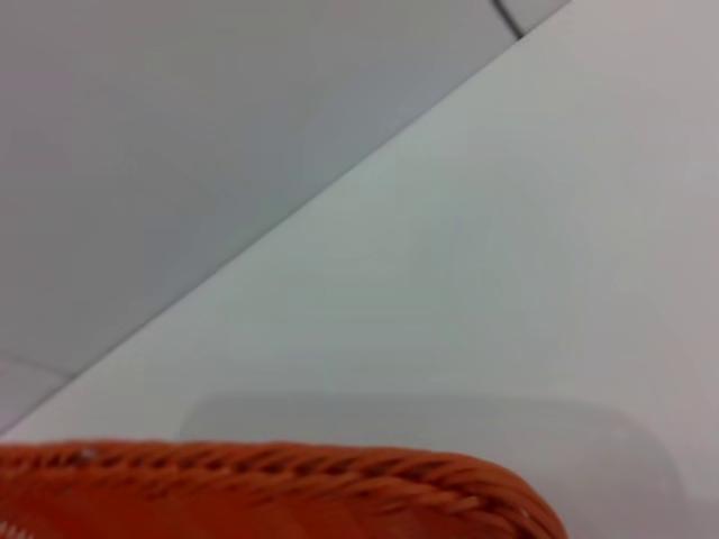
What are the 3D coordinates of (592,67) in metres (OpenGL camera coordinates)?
(0.118, 0.106, -0.358)

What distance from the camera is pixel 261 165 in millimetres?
387

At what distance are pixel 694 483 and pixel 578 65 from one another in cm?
21.6

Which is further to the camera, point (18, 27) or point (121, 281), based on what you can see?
point (121, 281)

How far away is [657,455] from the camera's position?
10.76 inches

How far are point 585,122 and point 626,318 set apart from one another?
0.352 ft

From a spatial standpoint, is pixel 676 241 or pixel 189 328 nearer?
pixel 676 241

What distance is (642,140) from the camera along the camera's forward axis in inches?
12.92

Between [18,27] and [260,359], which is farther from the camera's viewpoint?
[260,359]

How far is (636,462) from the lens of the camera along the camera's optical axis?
10.88 inches

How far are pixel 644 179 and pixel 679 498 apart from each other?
0.14 m

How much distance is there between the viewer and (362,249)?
393mm

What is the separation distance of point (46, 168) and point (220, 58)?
10.2 centimetres

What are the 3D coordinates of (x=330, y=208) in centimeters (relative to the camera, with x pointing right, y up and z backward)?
(-2.2, 3.9, -41.6)

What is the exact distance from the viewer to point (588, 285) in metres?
0.32

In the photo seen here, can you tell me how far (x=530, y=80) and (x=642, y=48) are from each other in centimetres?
5.7

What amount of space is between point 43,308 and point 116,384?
3.00 inches

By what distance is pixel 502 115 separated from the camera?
37.8 centimetres

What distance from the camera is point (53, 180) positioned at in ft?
1.13

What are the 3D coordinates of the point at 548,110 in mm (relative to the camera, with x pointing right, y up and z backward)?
(96, 85, -363)

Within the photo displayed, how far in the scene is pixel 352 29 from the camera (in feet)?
1.13
